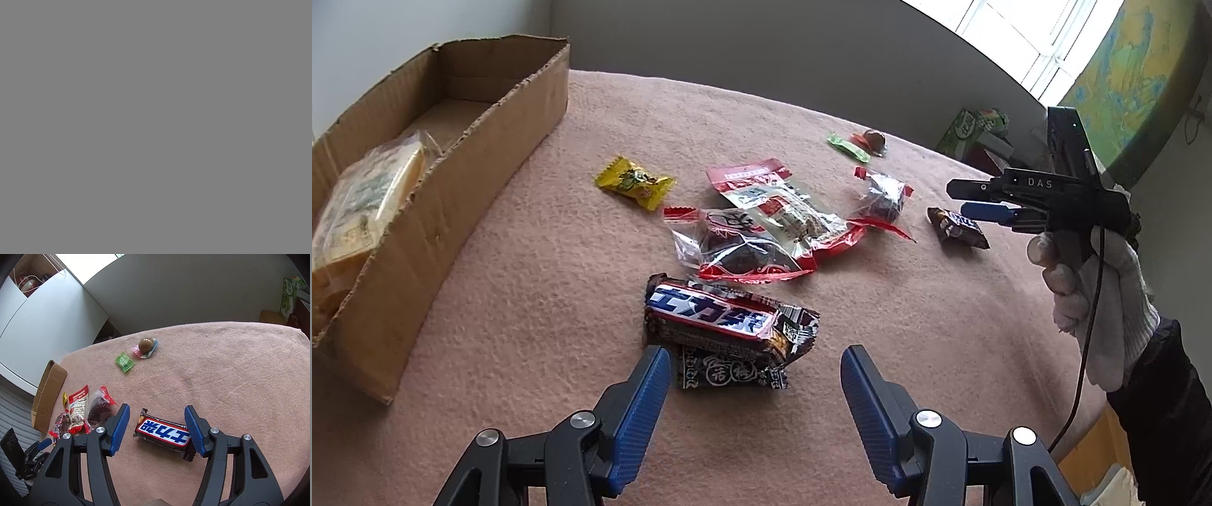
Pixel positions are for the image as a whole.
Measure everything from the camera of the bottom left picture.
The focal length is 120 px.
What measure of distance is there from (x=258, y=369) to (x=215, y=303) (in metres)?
0.535

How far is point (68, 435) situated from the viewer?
6.0 centimetres

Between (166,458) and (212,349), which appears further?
(212,349)

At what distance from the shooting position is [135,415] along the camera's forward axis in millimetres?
150

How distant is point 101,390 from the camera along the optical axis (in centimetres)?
17.1

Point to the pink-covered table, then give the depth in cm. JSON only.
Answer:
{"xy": [223, 370], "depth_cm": 12.6}

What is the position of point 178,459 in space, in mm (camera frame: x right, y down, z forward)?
(24, 89, 104)

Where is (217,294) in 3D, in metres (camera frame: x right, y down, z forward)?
(0.293, -0.391, 0.413)

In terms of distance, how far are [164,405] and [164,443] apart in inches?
1.93

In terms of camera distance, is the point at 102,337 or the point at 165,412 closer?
the point at 165,412

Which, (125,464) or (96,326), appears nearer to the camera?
(125,464)

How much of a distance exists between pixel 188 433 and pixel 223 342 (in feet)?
0.412

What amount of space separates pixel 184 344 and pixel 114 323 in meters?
0.751

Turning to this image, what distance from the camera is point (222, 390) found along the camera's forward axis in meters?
0.118

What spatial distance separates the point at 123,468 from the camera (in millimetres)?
119

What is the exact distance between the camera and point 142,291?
496 millimetres

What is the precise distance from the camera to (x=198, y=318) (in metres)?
0.581

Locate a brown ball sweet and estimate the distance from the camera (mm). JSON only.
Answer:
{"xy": [146, 345], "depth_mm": 181}

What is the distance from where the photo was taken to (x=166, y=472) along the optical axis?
10.1cm

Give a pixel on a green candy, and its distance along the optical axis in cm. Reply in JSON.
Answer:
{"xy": [125, 362], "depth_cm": 19.8}

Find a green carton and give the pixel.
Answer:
(288,293)
